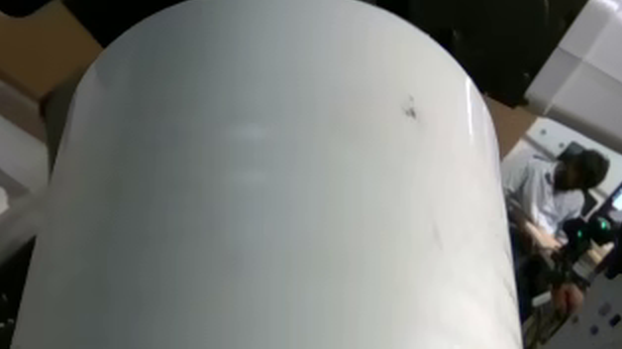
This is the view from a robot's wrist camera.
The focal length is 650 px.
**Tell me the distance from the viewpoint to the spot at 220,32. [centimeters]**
8.3

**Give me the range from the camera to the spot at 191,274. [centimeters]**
6.4

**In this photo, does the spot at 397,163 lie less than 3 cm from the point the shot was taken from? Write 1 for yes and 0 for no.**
0

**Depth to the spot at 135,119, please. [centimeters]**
7.8

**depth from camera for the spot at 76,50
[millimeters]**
928

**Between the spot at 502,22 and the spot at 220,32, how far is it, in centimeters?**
18.4

